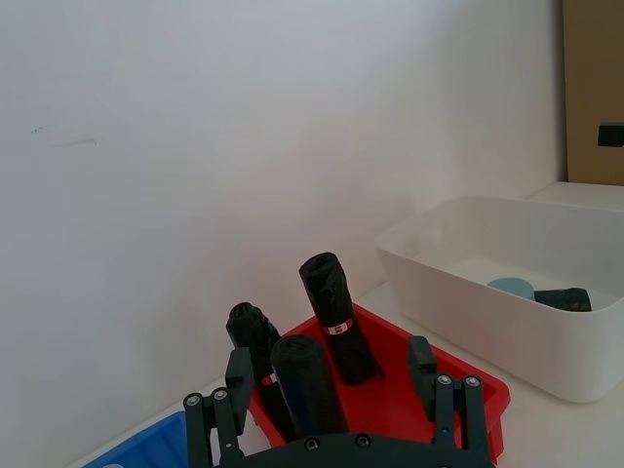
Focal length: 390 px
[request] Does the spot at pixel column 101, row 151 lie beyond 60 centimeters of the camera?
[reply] no
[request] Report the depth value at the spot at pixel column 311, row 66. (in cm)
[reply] 51.6 centimeters
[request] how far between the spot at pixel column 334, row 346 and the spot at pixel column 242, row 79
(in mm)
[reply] 339 millimeters
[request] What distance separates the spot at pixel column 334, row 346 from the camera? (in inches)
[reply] 16.8 inches
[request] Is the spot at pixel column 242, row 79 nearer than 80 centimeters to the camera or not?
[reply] yes
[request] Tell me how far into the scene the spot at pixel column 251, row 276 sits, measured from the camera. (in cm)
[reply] 52.5 centimeters
